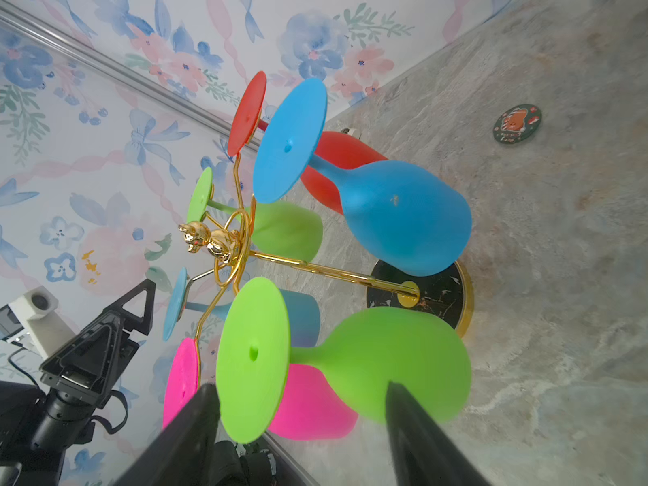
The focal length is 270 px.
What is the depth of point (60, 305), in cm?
60.4
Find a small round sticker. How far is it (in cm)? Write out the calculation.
Position in the image: (517, 124)
Edges: (510, 108), (525, 139)
Size in pixels = √((525 − 510)² + (139 − 108)²) = 34 px
Physical size ≈ 4.5 cm
Depth = focal length × physical size ÷ size in pixels = 270 × 4.5 ÷ 34 = 35.7 cm
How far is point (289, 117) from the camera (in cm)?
17.6
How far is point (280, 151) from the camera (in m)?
0.17
